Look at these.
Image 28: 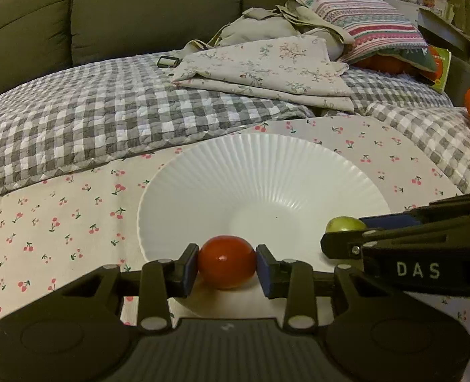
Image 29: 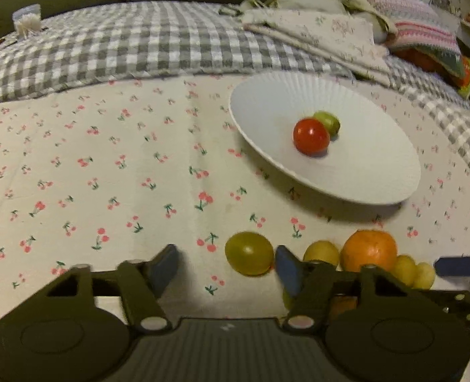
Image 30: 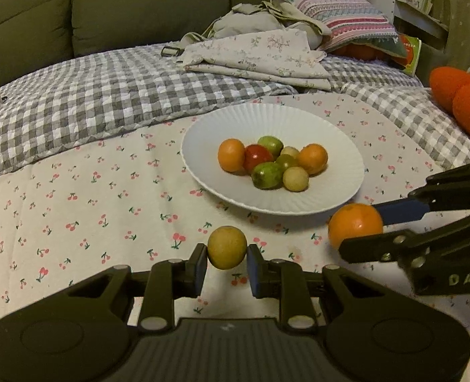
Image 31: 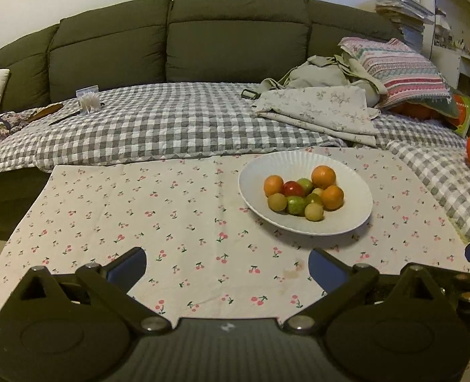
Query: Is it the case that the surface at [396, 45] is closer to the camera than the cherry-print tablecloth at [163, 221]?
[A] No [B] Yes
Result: A
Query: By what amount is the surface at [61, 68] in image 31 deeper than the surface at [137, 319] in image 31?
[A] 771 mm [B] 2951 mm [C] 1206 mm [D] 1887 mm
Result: A
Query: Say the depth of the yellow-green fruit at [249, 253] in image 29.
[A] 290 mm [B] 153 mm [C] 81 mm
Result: B
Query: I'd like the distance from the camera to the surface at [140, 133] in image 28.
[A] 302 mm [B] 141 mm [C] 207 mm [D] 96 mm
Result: A
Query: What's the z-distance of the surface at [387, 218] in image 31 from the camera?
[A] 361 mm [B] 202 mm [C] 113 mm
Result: A
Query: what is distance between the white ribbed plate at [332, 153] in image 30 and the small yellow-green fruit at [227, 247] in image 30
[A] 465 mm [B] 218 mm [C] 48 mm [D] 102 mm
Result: B
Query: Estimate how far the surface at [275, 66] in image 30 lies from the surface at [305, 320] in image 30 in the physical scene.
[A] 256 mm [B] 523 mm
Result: B
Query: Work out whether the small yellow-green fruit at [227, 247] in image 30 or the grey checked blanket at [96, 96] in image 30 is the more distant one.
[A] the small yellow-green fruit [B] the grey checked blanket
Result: B
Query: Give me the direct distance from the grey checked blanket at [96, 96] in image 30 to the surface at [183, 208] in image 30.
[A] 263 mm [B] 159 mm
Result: A
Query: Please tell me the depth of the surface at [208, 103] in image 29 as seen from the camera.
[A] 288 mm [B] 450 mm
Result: A
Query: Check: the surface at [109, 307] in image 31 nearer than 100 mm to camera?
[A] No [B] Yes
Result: B
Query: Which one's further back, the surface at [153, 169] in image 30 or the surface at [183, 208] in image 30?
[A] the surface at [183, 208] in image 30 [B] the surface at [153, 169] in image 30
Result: B
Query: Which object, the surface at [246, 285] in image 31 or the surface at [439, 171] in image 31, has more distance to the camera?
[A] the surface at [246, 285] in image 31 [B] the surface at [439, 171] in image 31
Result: B
